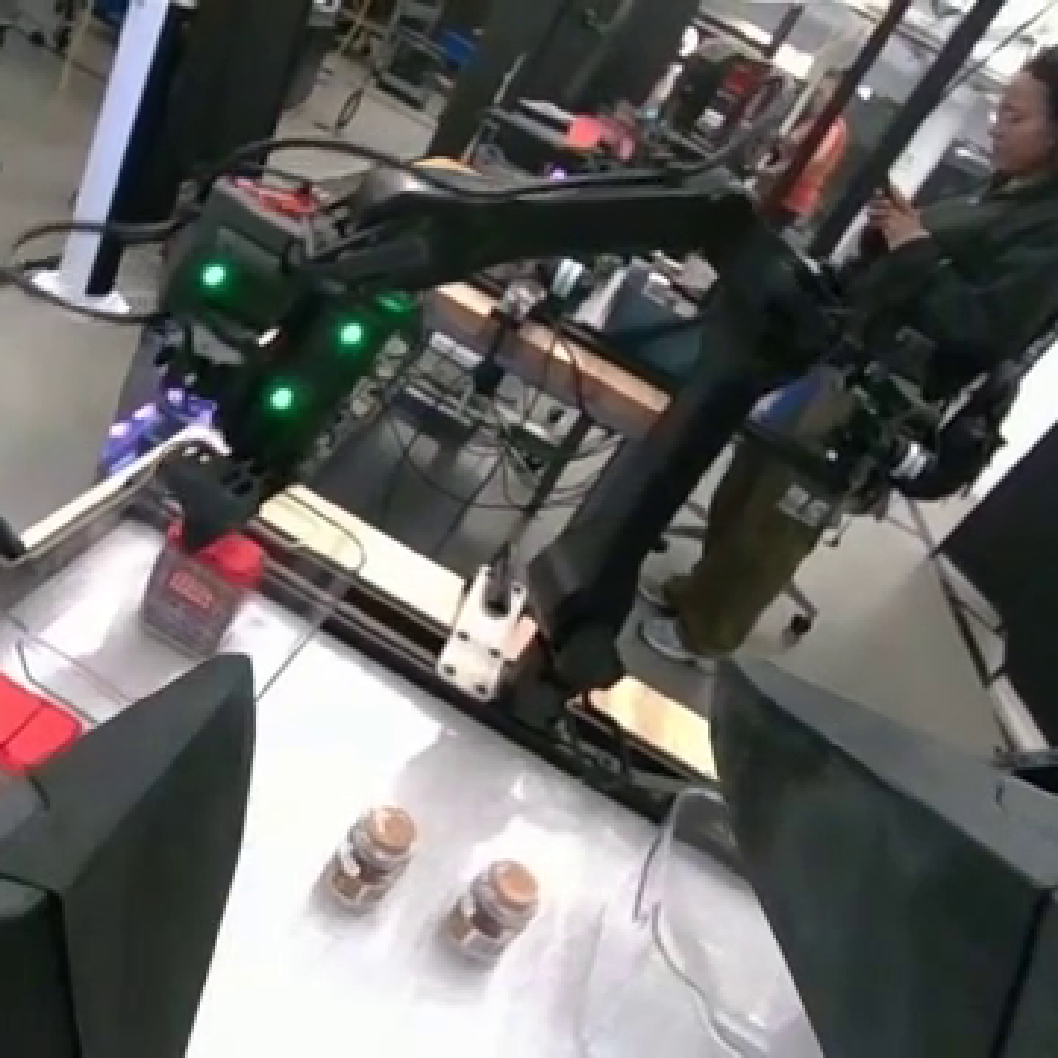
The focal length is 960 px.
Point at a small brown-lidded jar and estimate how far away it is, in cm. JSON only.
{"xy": [495, 909], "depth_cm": 56.5}
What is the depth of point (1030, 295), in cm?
190.0
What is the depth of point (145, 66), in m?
2.65
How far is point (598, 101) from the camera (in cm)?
343.8
